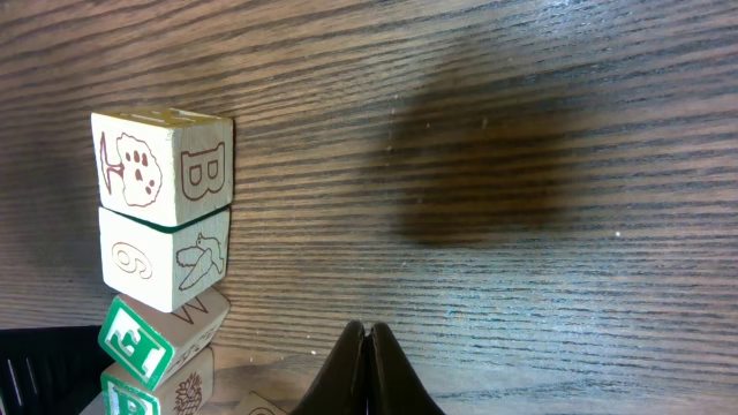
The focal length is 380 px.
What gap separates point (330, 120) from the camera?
116 millimetres

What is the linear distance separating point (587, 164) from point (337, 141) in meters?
0.070

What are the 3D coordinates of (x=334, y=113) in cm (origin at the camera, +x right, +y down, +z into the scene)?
(-0.9, -2.8, 11.5)

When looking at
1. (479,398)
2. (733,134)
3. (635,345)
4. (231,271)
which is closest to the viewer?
(733,134)

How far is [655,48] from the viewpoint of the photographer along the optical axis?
84mm

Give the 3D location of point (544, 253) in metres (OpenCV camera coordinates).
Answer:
(0.051, 0.013, 0.106)

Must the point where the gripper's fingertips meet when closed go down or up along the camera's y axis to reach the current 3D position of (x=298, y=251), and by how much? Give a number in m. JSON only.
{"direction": "up", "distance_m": 0.018}

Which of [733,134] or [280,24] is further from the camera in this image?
[280,24]

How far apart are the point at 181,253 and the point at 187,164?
0.095ft

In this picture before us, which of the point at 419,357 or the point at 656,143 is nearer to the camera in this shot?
the point at 656,143

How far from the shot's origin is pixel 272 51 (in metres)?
0.116

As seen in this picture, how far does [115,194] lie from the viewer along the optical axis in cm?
11.5

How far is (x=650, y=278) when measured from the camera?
0.322 feet

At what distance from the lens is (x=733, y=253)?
0.090 m

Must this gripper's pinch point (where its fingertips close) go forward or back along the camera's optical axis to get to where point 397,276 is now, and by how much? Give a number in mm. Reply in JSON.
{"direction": "forward", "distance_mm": 29}

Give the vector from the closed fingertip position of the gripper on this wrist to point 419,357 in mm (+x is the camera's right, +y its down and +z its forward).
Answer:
(19, 18, 35)

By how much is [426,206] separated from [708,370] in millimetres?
87

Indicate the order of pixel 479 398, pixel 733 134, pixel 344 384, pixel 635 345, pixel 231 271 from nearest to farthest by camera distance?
pixel 344 384 < pixel 733 134 < pixel 635 345 < pixel 479 398 < pixel 231 271

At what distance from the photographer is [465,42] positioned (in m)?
0.097

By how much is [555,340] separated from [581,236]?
0.034 m

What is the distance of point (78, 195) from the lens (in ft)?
0.551

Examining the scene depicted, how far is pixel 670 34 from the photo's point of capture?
0.272 ft

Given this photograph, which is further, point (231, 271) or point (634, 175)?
point (231, 271)

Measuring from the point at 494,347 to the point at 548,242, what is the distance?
0.039 m

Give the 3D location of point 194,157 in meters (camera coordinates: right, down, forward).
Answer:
(-0.052, -0.015, 0.113)

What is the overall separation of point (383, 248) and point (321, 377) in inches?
2.38

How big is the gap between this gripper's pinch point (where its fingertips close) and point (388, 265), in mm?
34
